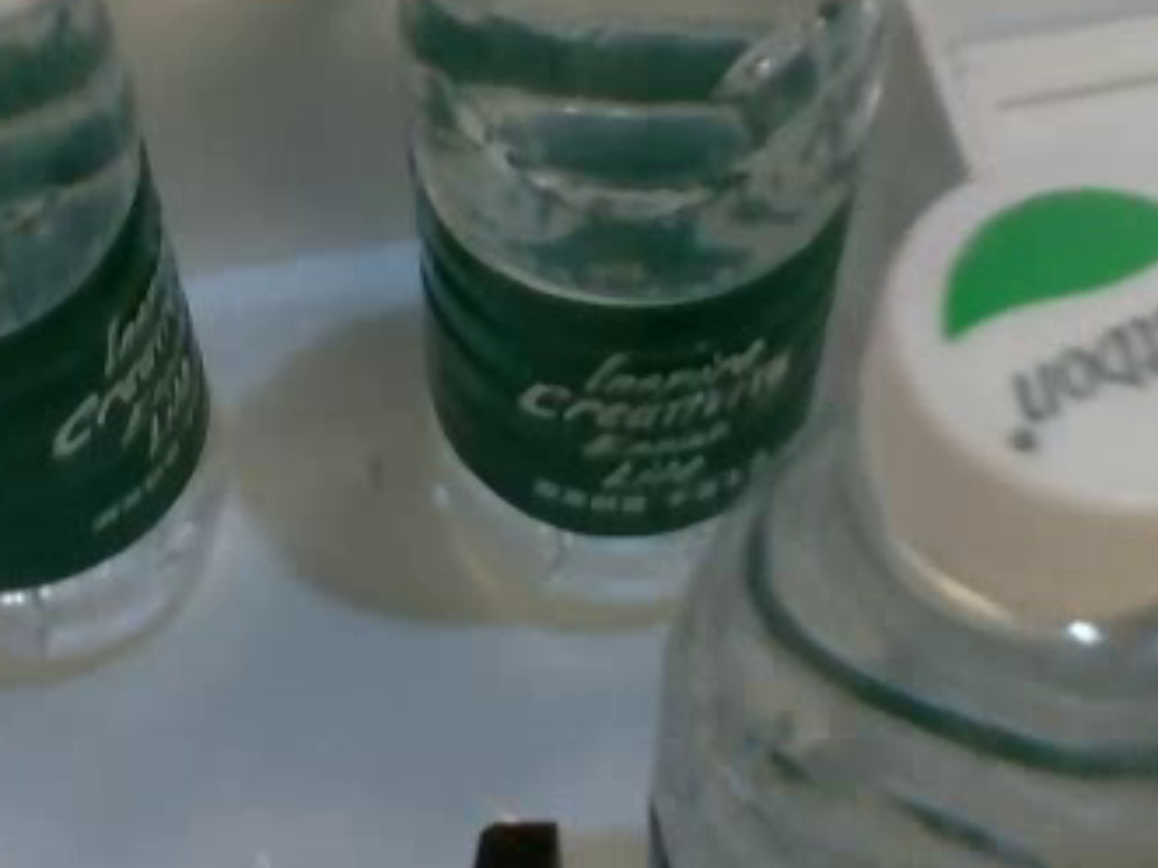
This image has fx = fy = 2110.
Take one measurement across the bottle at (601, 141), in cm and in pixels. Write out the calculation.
Physical span ~ 5.4 cm
Edge pixels: (414, 141), (862, 141)
Span in pixels = 862 - 414 = 448 px
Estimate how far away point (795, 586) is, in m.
0.18
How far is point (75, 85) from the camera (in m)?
0.25
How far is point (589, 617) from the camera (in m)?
0.34
